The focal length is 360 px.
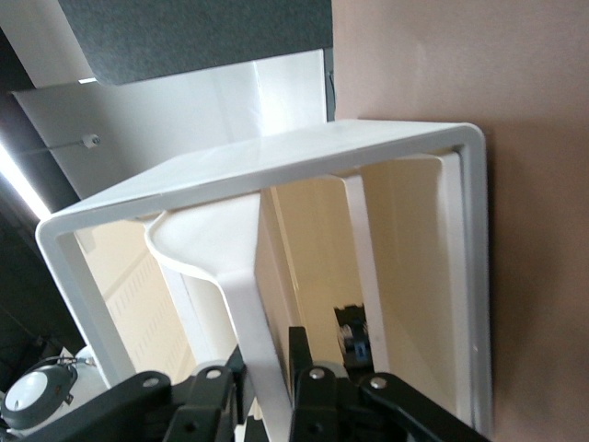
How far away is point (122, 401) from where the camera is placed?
3.98 inches

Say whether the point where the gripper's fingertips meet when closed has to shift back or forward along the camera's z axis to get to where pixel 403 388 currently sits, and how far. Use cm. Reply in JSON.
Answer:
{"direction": "back", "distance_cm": 5.4}

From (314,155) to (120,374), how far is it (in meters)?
0.215

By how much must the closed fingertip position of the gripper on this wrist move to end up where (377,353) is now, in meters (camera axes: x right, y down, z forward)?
(0.073, 0.038, 0.114)

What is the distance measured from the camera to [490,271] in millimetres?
264

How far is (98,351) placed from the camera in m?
0.252

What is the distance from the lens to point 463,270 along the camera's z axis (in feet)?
0.860

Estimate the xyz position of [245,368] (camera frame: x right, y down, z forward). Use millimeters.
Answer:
(-19, 52, 129)

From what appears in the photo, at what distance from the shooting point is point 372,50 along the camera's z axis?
1.392 feet

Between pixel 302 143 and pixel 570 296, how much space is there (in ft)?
0.731

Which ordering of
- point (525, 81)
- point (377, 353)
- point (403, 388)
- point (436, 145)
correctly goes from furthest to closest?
point (377, 353) > point (436, 145) > point (525, 81) > point (403, 388)

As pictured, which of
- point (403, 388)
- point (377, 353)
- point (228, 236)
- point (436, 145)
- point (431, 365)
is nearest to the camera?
point (403, 388)

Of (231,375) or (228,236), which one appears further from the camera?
(228,236)

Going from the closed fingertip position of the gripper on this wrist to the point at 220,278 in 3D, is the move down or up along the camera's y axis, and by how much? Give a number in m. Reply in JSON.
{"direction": "up", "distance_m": 0.043}

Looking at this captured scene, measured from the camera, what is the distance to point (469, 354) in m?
0.284

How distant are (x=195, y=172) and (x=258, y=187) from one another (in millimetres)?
75

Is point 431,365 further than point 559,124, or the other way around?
point 431,365

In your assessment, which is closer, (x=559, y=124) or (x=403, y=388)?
(x=403, y=388)

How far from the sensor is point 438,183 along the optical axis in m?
0.256

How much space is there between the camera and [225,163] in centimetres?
29.1

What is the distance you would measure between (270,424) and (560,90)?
203mm

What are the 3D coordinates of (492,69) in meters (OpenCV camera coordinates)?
(0.121, -0.096, 0.219)

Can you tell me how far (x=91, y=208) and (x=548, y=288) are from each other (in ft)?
0.923

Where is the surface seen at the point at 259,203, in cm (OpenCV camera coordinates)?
(-2.3, -1.3, 21.6)

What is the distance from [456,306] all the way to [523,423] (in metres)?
0.093

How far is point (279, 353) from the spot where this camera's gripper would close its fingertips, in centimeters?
3.0

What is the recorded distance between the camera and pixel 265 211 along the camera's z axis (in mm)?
241
